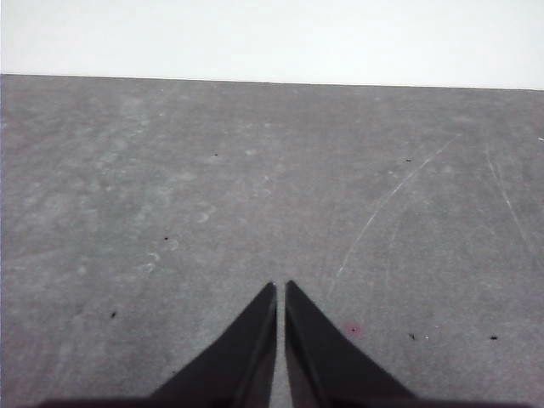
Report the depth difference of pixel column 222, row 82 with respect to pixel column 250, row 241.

36.3 cm

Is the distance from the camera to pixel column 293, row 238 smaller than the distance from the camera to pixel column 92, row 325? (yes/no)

no

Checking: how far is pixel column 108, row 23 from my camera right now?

63.6 cm

